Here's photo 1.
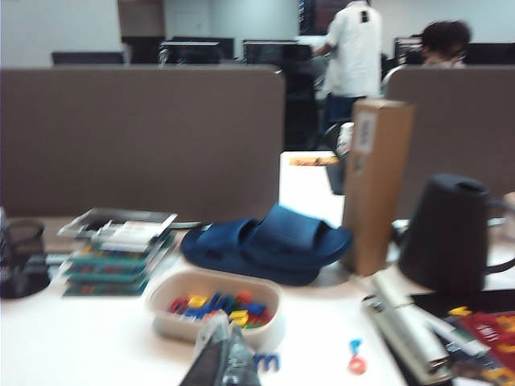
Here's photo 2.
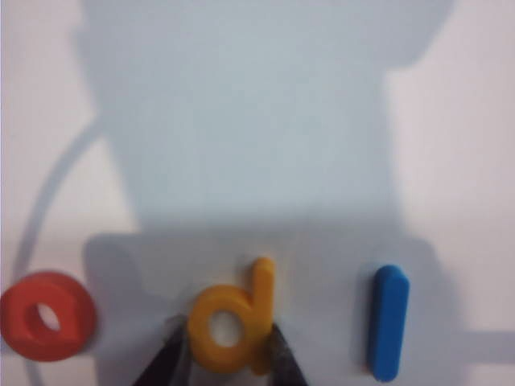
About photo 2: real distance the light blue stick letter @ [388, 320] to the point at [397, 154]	0.042 metres
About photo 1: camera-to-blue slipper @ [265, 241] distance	0.617 metres
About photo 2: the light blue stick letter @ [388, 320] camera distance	0.093 metres
